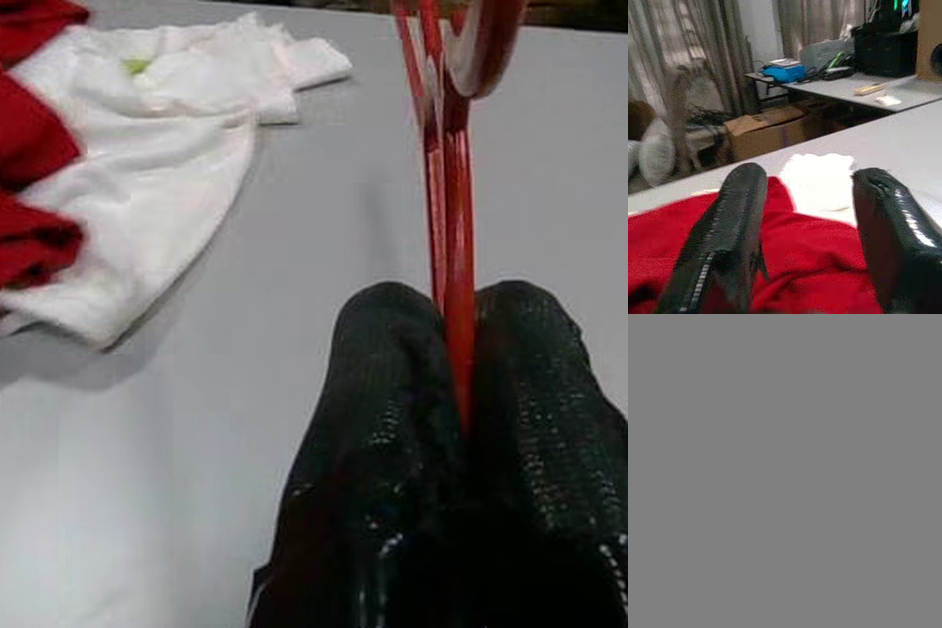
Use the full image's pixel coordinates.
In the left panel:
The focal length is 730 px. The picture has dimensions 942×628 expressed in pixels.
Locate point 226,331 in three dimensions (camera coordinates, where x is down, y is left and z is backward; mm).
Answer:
(7, 36, -310)

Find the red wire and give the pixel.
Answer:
[446, 142]

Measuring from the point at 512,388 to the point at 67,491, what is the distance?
214 millimetres

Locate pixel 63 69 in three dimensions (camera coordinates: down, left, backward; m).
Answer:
(-0.143, 0.145, -0.436)

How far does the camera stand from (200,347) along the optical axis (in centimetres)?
30.4

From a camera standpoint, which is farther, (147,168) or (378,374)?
(147,168)

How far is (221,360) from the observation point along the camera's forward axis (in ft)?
0.977

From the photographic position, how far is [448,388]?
7.0cm

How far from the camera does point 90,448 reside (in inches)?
10.44

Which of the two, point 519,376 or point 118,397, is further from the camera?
point 118,397

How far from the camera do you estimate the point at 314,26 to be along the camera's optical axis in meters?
0.614

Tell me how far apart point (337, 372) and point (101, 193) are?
1.076 ft

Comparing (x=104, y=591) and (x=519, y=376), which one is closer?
(x=519, y=376)

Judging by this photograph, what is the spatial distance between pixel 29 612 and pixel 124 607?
26mm

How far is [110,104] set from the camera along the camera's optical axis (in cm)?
42.8

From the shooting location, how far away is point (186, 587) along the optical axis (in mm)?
224

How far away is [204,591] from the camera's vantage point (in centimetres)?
22.3

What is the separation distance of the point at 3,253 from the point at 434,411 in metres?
0.275
